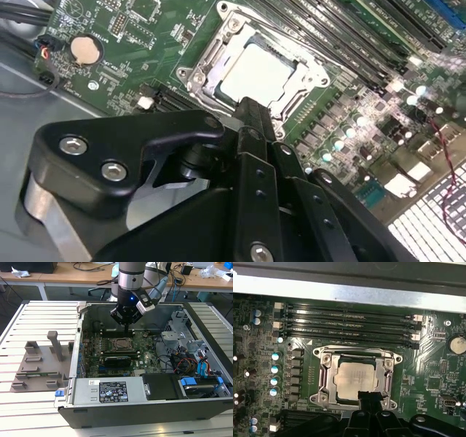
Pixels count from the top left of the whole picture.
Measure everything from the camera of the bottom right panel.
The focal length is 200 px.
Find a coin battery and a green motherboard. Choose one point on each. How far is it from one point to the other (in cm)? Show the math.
Coin battery: pixel (457, 344), depth ≈ 22.9 cm
Green motherboard: pixel (252, 347), depth ≈ 23.1 cm
Difference across the image ≈ 23.7 cm
Depth difference = 23.1 - 22.9 = 0.2 cm
Total distance = sqrt(difference across the image^2 + depth difference^2) = sqrt(23.7^2 + 0.2^2) = 23.7 cm
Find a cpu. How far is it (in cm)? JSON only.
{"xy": [354, 378], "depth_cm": 22.7}
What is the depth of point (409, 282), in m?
0.078
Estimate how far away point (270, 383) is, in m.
0.235
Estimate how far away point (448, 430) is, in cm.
9.8
